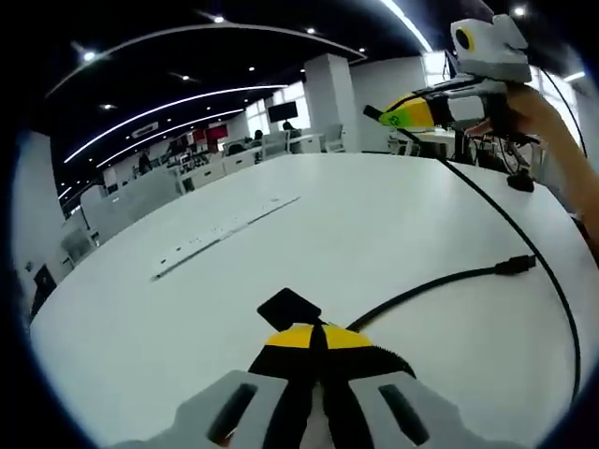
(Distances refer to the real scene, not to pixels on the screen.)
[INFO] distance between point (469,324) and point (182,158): 568.8 cm
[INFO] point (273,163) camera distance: 84.3 cm
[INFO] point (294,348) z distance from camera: 7.5 cm
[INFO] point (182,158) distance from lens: 408.6 cm
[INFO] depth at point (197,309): 15.9 cm
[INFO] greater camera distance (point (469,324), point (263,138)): Point (263,138)
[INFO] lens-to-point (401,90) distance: 361.7 cm
